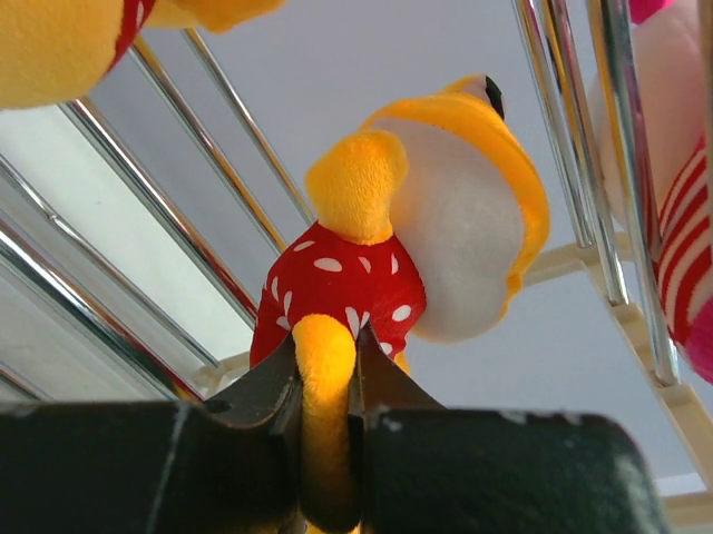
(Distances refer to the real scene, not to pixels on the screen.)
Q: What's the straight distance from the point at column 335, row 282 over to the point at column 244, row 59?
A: ~33.4 centimetres
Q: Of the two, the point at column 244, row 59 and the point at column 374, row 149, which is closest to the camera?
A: the point at column 374, row 149
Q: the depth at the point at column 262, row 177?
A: ~45.6 centimetres
